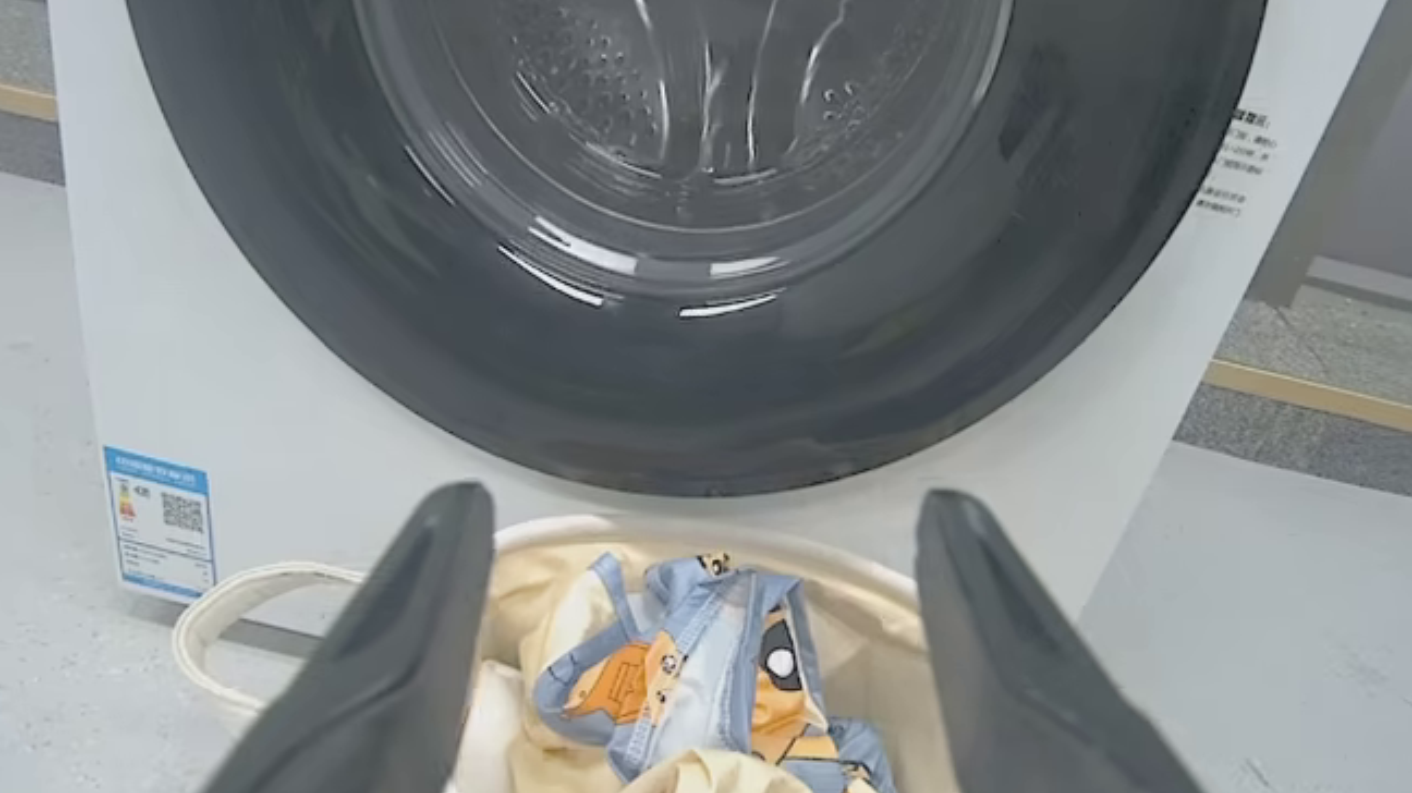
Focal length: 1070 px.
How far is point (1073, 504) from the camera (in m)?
0.59
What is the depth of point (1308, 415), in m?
1.28
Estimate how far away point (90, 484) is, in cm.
84.4
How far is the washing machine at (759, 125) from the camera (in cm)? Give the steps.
Physical span ~ 62.0 cm
Edges: (62, 125), (1323, 125)
Apparent span = 1323 - 62 = 1261 px
Depth = focal length * physical span / apparent span = 1070 * 62.0 / 1261 = 52.6 cm
